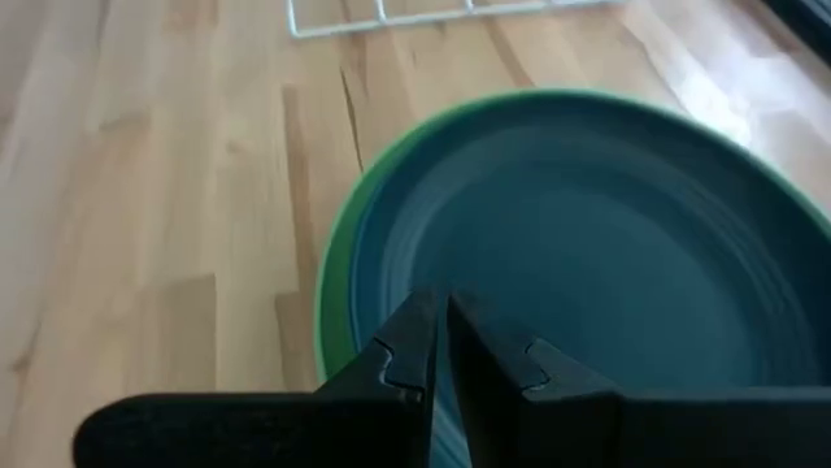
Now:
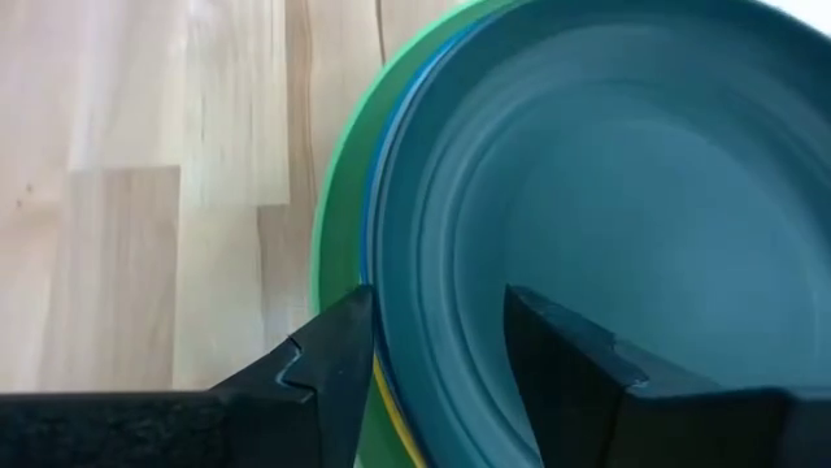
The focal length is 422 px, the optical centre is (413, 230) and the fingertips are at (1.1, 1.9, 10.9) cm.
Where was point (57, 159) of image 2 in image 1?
[128, 280]
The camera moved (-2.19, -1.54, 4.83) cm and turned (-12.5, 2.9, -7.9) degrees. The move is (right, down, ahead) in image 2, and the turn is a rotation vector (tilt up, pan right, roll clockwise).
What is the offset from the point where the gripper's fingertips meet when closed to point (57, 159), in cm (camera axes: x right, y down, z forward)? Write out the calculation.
In image 1: (128, 280)
Lens distortion: small
Corrected for the turn = (128, 280) rotated by (12.5, -2.9, 7.9) degrees = (95, 145)
Parallax in x = 95 - 57 = 38 px
Pixels from centre = 95 - 413 = -318 px
Depth = (focal length × move right - pixels from centre × move ahead) / parallax = (422 × (-2.19) - (-318) × 4.83) / 38 = (-924.18 - (-1535.94)) / 38 = 611.76 / 38 = 16.1 cm
Right of the camera ≈ -13.8 cm
Down from the camera ≈ -2.8 cm
Offset = (right, down, depth) - fingertips = (-13.8, -2.8, 16.1) - (1.1, 1.9, 10.9) = (-14.9, -4.7, 5.2) cm
Between the fingers? no
